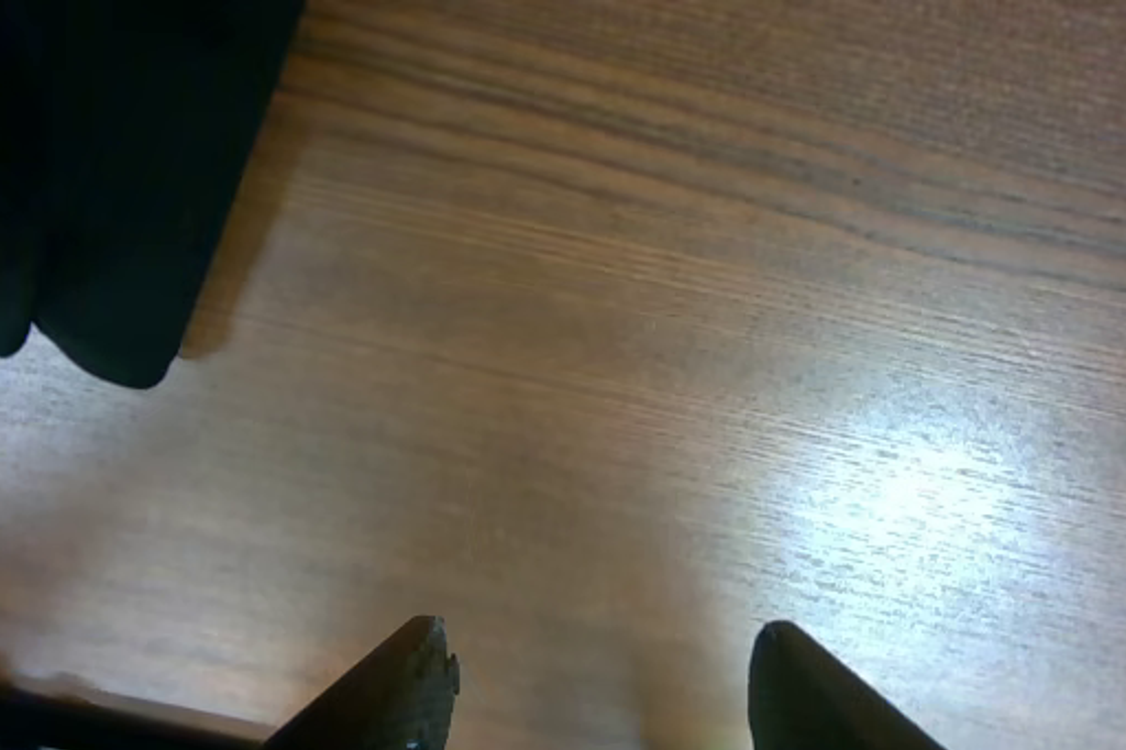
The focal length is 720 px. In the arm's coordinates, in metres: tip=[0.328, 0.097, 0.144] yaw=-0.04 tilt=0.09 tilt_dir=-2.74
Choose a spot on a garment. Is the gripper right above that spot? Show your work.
Garment: pixel (84, 102)
Going straight down, the gripper lands at: (642, 286)
Gap right in the image ≈ -0.168 m
Gap up in the image ≈ 0.055 m
Image right, in the arm's axes = (cos(yaw), sin(yaw)) = (cos(-0.04), sin(-0.04)) = (0.999, -0.040)
Image up, in the arm's axes = (-sin(yaw), cos(yaw)) = (0.040, 0.999)
Move = gap right × image right + gap up × image up = -0.168 × (0.999, -0.040) + 0.055 × (0.040, 0.999) = (-0.166, 0.062) m
Target = tip + move = (0.328, 0.097) + (-0.166, 0.062) = (0.162, 0.159) m
Length of the move = √((-0.166)² + 0.062²) = 0.177 m
Lined up (within 0.02 m)? 0.177 ≥ 0.02, so no
